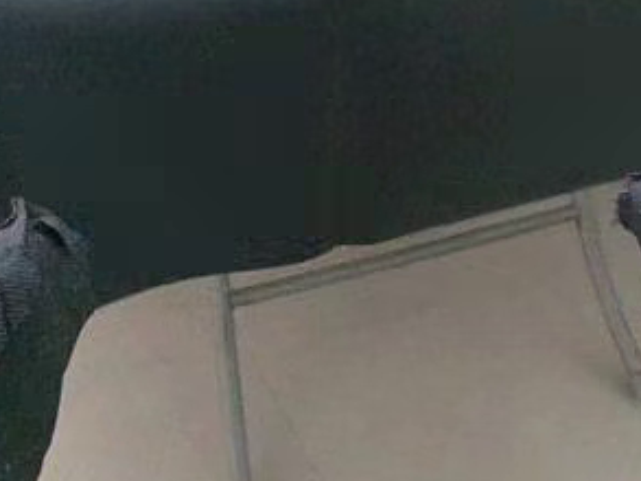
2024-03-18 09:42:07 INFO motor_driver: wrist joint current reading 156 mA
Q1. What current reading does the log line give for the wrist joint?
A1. The log line gives a wrist joint current of 156 mA.

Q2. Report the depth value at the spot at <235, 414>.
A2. about 34.1 in

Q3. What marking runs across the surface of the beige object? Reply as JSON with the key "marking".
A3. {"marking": "raised seam-like strips"}

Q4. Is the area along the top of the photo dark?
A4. Yes, the area along the top is very dark.

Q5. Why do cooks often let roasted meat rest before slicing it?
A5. Resting helps the meat keep its juices when it is sliced.

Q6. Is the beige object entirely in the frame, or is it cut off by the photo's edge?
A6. It is cut off by the edge of the photo.

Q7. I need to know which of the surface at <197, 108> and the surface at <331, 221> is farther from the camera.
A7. the surface at <331, 221>

